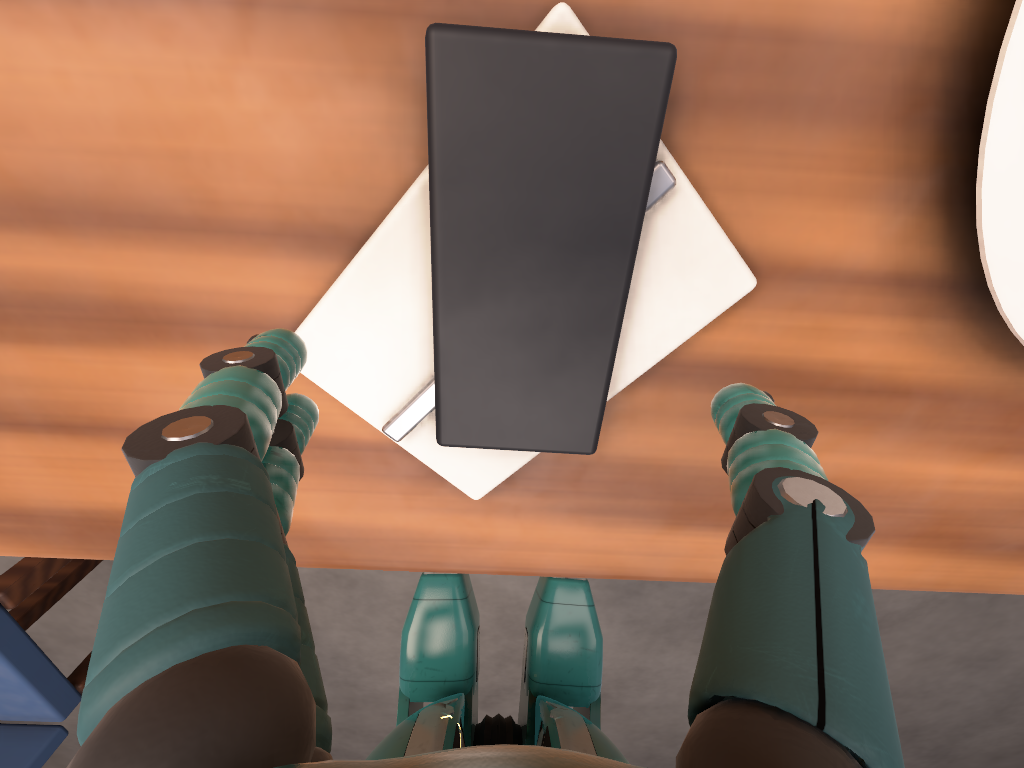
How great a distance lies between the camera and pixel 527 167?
0.133 meters

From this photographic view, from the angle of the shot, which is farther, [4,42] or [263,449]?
[4,42]

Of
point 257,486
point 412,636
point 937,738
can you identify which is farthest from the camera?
point 937,738

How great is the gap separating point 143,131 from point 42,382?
14.6cm

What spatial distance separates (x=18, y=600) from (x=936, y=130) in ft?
4.575

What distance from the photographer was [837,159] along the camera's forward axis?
14.9 cm

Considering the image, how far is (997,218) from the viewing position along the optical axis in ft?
0.457

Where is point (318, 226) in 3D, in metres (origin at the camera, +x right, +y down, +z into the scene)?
(-0.081, -0.066, 0.161)

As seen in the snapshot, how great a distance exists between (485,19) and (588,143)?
5.5 cm

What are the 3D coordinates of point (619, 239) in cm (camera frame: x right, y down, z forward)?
(4.0, -5.4, 14.4)

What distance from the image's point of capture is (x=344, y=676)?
5.412 feet

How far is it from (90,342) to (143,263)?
0.056m

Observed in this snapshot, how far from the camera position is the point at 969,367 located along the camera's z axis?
190mm

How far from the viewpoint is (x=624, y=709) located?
5.801 feet

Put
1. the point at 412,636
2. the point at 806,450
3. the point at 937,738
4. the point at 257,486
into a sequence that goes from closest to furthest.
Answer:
the point at 257,486 → the point at 806,450 → the point at 412,636 → the point at 937,738

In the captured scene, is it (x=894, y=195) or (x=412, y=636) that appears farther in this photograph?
(x=412, y=636)

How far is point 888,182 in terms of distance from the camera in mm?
153

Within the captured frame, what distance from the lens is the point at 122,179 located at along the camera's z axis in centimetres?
15.4

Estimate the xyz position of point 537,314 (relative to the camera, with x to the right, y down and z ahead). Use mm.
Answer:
(10, -28, 157)

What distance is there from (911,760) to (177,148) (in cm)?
352.9

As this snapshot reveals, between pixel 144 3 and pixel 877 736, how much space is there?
25.0 centimetres

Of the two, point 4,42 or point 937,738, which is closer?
point 4,42

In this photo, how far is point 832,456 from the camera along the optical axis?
215mm
